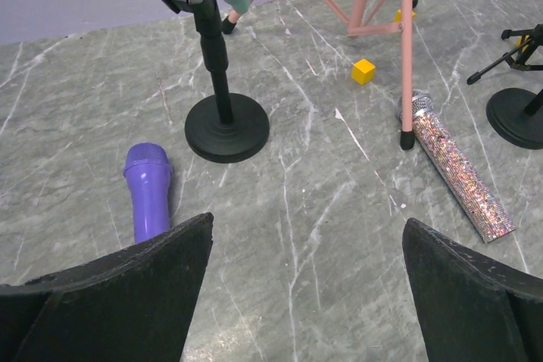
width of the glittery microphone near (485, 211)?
3.6 cm
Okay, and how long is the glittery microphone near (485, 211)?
20.5 cm
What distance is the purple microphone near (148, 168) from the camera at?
35.3 cm
